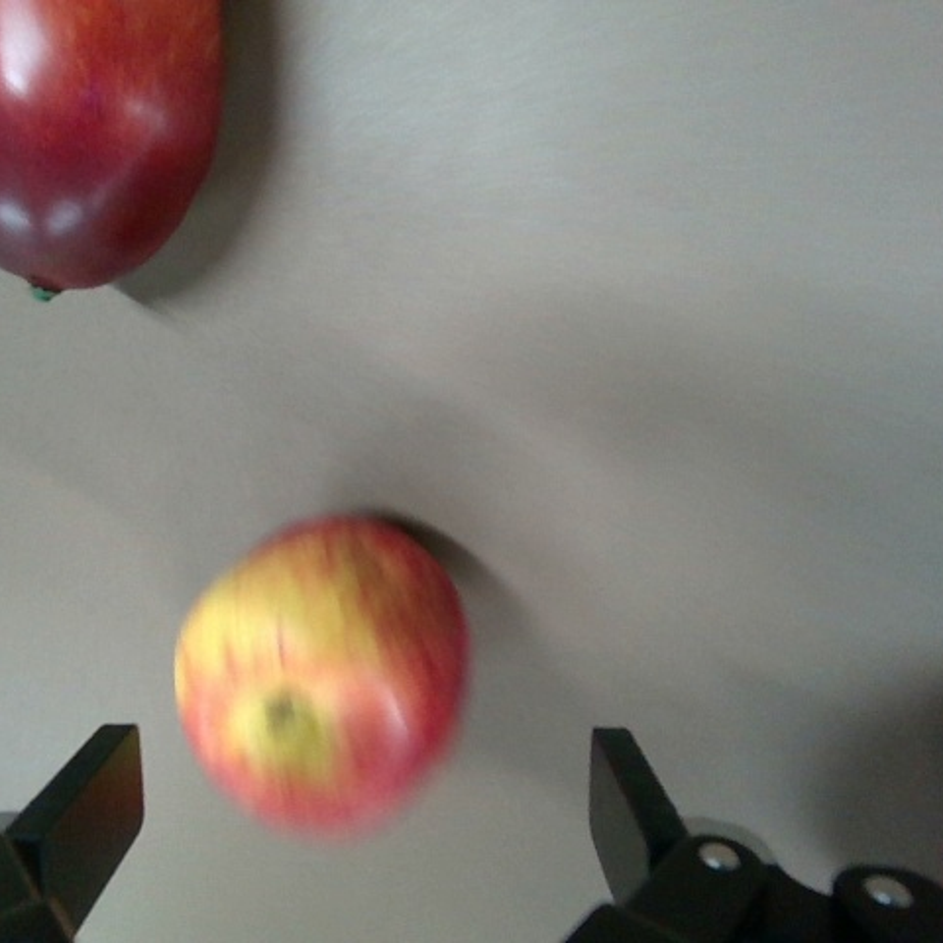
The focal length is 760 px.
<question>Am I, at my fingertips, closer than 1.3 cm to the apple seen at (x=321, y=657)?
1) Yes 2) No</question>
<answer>2</answer>
